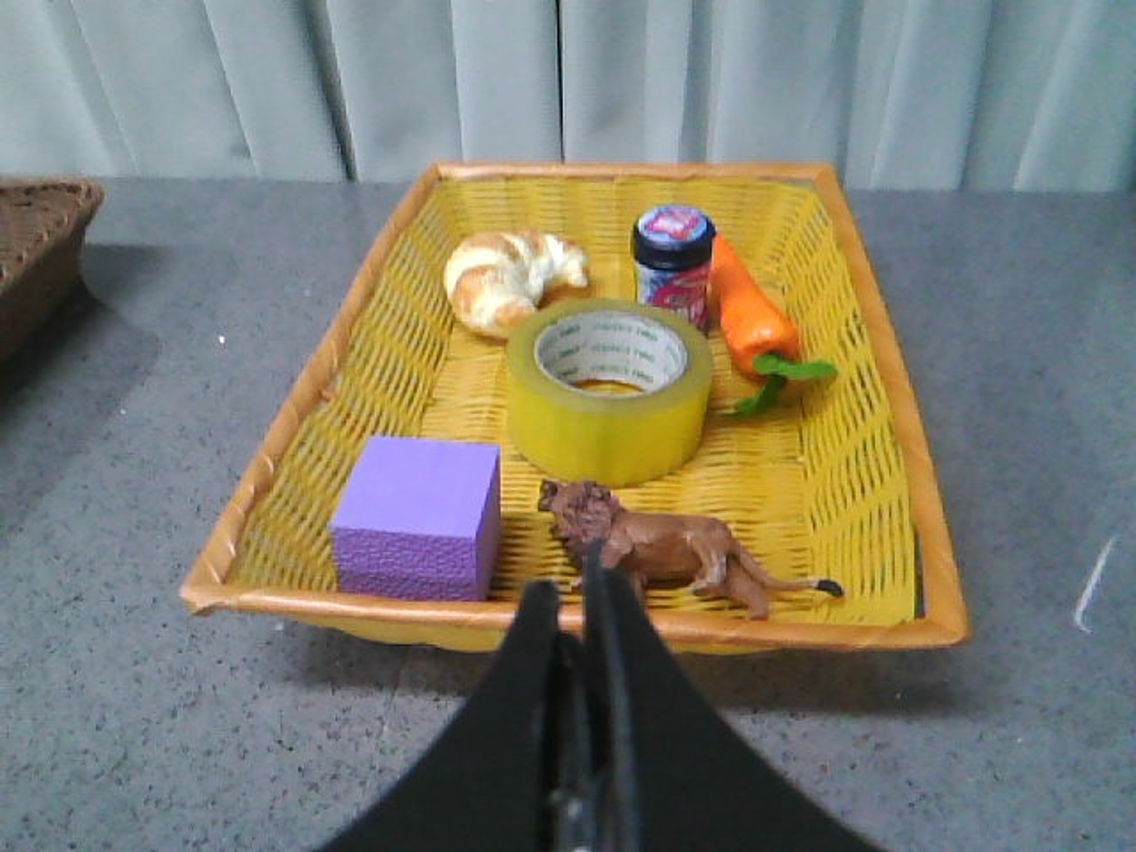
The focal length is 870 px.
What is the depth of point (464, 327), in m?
0.57
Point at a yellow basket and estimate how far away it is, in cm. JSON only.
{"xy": [822, 483], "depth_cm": 43.2}
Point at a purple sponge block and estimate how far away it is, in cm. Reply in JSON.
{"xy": [416, 524], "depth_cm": 34.9}
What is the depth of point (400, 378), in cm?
50.9
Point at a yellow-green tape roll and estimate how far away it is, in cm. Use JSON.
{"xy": [613, 439], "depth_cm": 43.0}
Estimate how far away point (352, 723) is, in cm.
36.2
